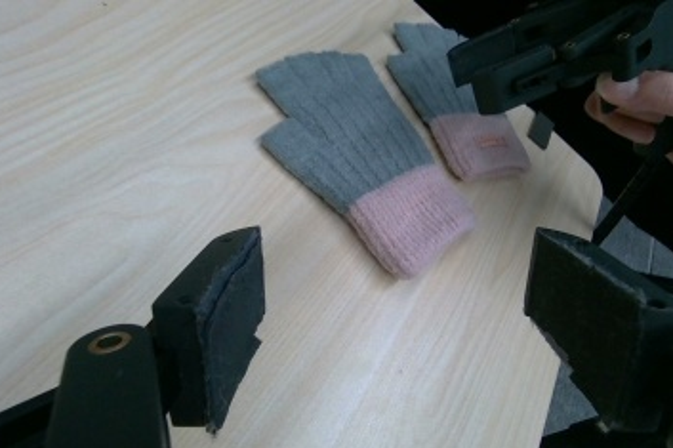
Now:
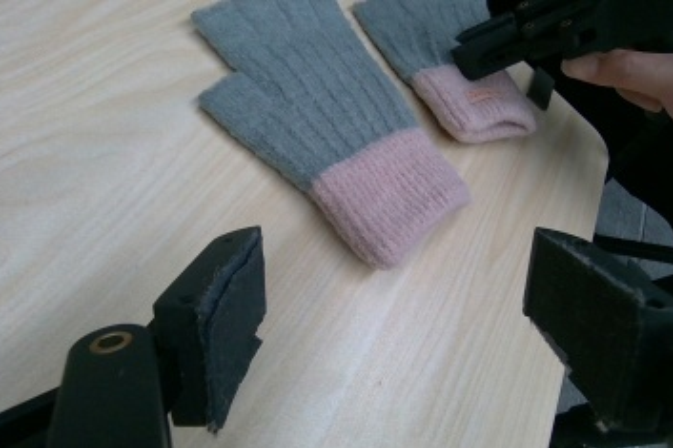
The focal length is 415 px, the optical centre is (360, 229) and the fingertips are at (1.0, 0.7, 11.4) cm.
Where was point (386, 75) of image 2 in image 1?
[408, 120]
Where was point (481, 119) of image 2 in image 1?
[485, 160]
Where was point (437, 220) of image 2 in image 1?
[449, 240]
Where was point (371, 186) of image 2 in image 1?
[396, 211]
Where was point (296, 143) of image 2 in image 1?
[336, 176]
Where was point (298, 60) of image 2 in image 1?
[337, 108]
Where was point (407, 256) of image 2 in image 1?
[424, 269]
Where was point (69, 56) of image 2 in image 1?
[166, 105]
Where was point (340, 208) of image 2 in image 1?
[371, 229]
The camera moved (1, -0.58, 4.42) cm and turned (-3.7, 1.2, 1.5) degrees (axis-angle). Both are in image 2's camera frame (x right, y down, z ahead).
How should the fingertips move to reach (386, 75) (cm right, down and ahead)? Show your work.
In image 1: (408, 120)
Lens distortion: small
Corrected for the turn = (408, 120) rotated by (3.7, -1.2, -1.5) degrees = (397, 90)
Disparity in y = 90 - 75 = 15 px
Pixels from centre = 90 - 229 = -139 px
Depth = (focal length × move down - pixels from centre × move ahead) / disparity = (415 × (-0.58) - (-139) × 4.42) / 15 = (-240.7 - (-614.38)) / 15 = 373.68 / 15 = 24.9 cm
Right of the camera = (x - centre x) × depth / focal length = (386 - 360) × 24.9 / 415 = 1.6 cm
Down from the camera = (y - centre y) × depth / focal length = (75 - 229) × 24.9 / 415 = -9.2 cm
From the fingertips = (right, down, depth) - fingertips = (1.6, -9.2, 24.9) - (1.0, 0.7, 11.4) = (0.6, -9.9, 13.5) cm
Would closing now pinch that exact spot? no
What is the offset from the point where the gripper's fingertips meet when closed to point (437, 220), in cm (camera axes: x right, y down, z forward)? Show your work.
In image 1: (449, 240)
Lens distortion: small
Corrected for the turn = (449, 240) rotated by (3.7, -1.2, -1.5) degrees = (440, 211)
Disparity in y = 211 - 220 = -9 px, too small to triangulate
Depth by eye ≈ 20.2 cm
Right of the camera = (x - centre x) × depth / focal length = (437 - 360) × 20.2 / 415 = 3.7 cm
Down from the camera = (y - centre y) × depth / focal length = (220 - 229) × 20.2 / 415 = -0.4 cm
From the fingertips = (right, down, depth) - fingertips = (3.7, -0.4, 20.2) - (1.0, 0.7, 11.4) = (2.7, -1.1, 8.8) cm
Would closing now pinch that exact spot? no
